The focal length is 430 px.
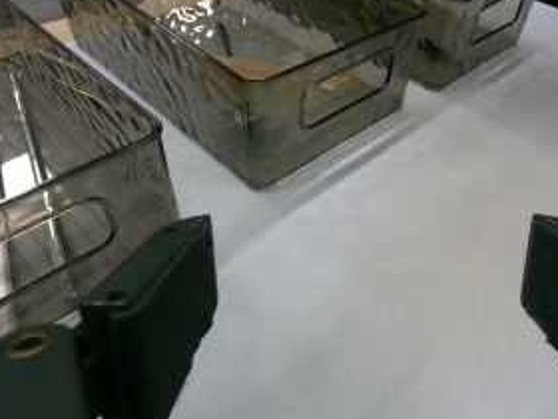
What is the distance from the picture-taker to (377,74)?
294 millimetres

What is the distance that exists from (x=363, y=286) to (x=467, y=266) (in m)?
0.061

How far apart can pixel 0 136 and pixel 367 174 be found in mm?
242

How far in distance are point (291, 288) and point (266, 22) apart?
297mm

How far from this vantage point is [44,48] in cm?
26.6

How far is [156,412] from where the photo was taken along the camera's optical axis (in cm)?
7.2

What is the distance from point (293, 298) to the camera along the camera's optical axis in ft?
0.723

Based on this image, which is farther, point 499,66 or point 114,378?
point 499,66

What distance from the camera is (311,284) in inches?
8.91

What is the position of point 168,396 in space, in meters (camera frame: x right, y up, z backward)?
(-0.018, -0.032, -0.077)

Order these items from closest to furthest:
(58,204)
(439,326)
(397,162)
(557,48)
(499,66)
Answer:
(58,204) → (439,326) → (397,162) → (499,66) → (557,48)

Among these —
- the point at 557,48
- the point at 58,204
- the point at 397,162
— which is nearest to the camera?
the point at 58,204

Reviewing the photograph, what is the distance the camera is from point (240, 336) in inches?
8.17

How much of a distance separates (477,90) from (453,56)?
42 mm

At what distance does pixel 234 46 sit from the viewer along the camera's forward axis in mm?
394

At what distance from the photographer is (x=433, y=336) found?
0.203 m

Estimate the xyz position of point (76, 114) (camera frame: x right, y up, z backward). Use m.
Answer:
(-0.127, 0.060, -0.294)

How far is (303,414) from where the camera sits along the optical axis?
0.597 feet

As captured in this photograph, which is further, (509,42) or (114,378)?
(509,42)

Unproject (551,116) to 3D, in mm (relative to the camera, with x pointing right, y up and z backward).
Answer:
(223, 76, -328)

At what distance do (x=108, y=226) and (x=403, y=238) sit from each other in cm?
16.6

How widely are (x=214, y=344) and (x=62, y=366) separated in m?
0.150

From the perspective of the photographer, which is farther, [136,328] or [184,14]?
[184,14]
